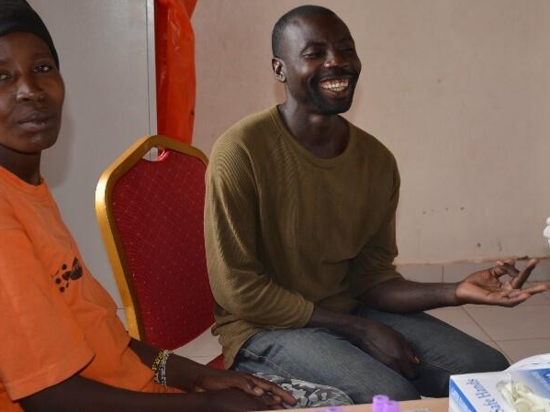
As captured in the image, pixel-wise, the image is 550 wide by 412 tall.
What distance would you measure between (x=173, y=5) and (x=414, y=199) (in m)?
1.56

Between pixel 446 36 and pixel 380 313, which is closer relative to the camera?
pixel 380 313

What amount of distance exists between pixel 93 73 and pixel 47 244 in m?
2.06

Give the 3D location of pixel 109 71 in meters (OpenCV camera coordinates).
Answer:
(-0.67, -0.55, 3.35)

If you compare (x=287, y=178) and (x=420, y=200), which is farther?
(x=420, y=200)

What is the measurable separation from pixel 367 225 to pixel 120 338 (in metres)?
0.71

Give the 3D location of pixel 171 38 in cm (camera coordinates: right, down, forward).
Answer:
(-43, -70, 341)

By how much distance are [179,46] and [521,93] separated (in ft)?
5.81

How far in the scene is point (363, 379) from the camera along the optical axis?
1.69m

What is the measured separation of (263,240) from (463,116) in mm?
2407

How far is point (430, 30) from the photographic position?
3.89m

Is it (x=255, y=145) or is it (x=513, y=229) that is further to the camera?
(x=513, y=229)

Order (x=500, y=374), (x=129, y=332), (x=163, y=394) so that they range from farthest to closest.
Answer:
(x=129, y=332) > (x=163, y=394) > (x=500, y=374)

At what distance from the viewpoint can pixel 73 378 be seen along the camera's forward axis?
1.36m

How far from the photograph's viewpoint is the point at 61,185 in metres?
3.44

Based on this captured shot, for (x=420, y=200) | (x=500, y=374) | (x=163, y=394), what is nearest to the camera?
(x=500, y=374)

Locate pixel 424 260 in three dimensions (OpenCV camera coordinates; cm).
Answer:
(79, 29, 415)

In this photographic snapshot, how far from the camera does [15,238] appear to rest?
4.32 feet

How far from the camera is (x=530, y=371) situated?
111 cm

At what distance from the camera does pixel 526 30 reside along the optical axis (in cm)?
392

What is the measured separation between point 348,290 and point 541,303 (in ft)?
7.15

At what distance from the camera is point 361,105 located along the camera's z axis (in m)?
3.95

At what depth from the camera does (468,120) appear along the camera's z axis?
4.02m
